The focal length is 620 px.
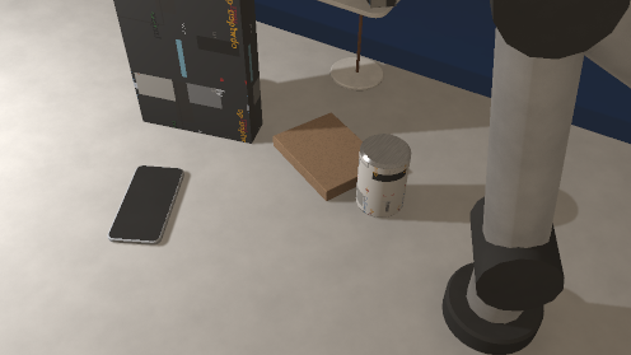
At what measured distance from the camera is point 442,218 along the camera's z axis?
3.054 feet

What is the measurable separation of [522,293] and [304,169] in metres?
0.41

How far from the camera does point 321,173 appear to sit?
3.166 feet

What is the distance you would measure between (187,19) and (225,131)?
200mm

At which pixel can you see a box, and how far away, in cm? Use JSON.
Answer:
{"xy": [322, 154], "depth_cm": 99.7}

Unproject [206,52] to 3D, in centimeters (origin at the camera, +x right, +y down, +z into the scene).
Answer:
(-15.7, -18.3, 94.2)

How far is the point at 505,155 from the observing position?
575mm

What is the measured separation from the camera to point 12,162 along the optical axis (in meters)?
1.01

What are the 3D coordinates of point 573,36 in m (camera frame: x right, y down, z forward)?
(0.195, -0.107, 0.453)

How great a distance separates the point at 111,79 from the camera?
116.4 centimetres

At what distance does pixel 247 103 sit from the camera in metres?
0.99

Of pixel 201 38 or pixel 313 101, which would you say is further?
pixel 313 101

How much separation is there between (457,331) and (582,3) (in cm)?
46.6

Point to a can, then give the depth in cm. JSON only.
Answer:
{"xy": [382, 174], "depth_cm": 86.3}

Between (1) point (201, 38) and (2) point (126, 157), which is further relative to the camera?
(2) point (126, 157)

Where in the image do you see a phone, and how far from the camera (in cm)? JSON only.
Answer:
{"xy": [146, 205], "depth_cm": 93.4}

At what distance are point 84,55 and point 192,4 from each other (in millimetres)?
414

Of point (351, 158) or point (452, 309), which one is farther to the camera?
point (351, 158)

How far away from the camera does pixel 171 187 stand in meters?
0.96

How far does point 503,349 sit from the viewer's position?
74.7 centimetres
